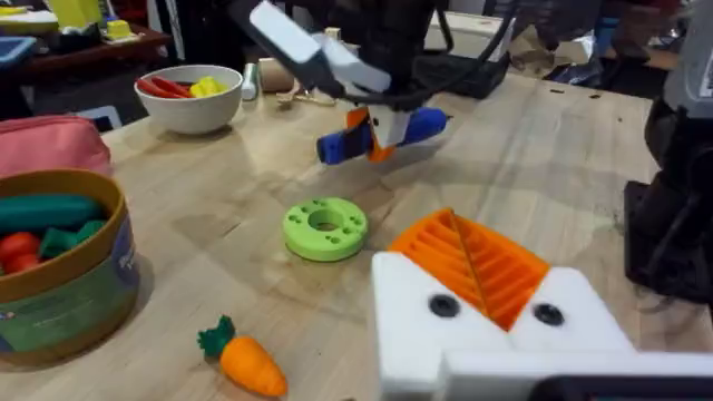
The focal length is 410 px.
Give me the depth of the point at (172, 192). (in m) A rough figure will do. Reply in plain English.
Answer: The estimated depth of the point at (172, 192) from the camera is 0.49 m.
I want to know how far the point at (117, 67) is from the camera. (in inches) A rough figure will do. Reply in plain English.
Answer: The point at (117, 67) is at a depth of 131 in.
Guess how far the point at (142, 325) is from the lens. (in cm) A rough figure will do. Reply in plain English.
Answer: The distance between the lens and the point at (142, 325) is 34 cm.
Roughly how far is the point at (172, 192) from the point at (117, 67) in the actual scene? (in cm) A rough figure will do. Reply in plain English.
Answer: The 3D distance between the point at (172, 192) and the point at (117, 67) comes to 350 cm.
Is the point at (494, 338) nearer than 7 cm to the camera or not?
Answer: no
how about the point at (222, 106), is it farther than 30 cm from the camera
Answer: yes
